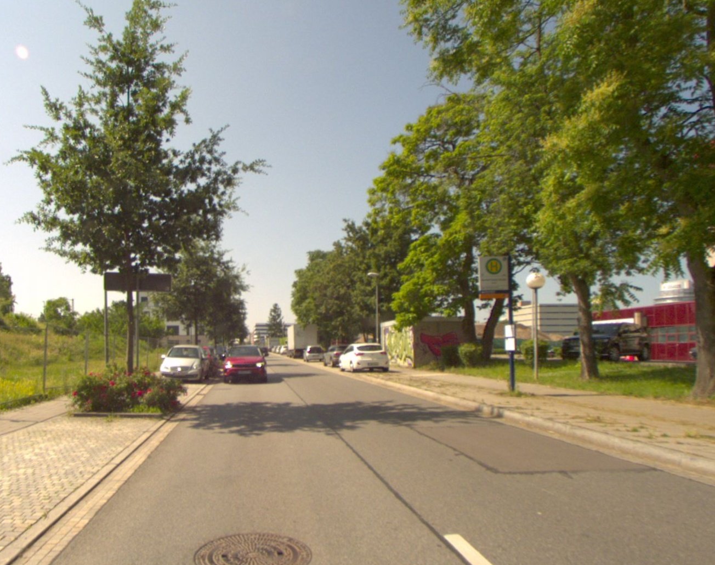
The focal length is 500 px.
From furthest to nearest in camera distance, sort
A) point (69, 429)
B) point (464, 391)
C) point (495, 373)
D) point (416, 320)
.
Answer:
point (416, 320) → point (495, 373) → point (464, 391) → point (69, 429)

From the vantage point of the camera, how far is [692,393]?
12.6m

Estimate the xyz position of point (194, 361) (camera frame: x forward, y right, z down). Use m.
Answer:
(19.70, -6.85, 3.22)

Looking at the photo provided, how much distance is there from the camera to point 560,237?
46.5ft

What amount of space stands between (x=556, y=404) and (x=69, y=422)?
431 inches

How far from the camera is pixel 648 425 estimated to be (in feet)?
31.9

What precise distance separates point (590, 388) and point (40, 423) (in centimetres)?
1406

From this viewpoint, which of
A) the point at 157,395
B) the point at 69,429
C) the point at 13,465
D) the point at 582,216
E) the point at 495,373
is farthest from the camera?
the point at 495,373

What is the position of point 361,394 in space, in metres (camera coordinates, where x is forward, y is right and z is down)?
(15.82, -0.03, 3.52)

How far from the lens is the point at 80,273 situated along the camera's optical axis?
11.8m

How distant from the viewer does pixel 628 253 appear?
43.4 ft

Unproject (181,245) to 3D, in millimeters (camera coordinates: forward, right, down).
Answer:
(12329, -4580, -981)

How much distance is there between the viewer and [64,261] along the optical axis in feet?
37.6

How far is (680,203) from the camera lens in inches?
424

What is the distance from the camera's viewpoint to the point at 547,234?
1373cm

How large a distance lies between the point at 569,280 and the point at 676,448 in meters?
8.79

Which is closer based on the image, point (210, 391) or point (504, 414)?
point (504, 414)

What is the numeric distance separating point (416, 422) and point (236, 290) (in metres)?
17.0

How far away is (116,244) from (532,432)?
8.92 metres

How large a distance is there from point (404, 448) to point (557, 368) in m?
15.3

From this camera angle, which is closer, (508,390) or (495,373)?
(508,390)

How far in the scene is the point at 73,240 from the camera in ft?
32.2

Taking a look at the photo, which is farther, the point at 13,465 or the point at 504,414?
the point at 504,414
